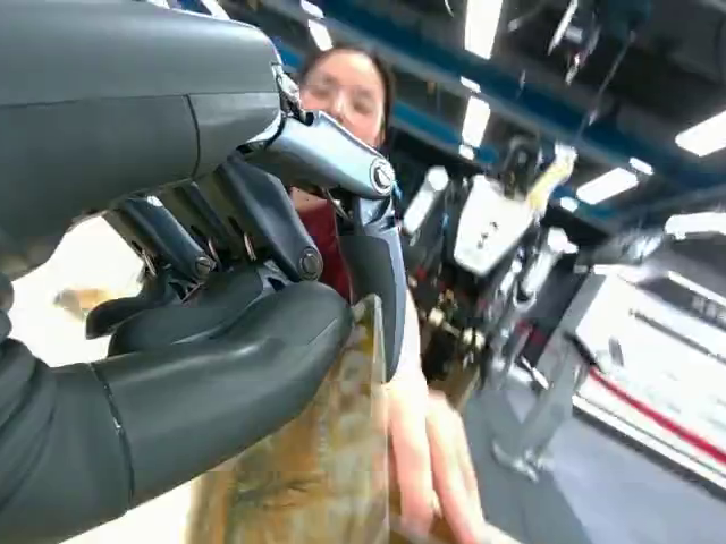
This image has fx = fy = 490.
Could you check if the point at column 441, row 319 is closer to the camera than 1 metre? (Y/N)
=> N
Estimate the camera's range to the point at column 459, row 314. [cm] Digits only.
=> 201.8
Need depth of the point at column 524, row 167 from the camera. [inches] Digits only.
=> 73.5
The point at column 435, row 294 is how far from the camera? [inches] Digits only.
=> 79.2
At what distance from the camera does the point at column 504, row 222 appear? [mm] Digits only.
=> 1799
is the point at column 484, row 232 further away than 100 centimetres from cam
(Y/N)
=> Y
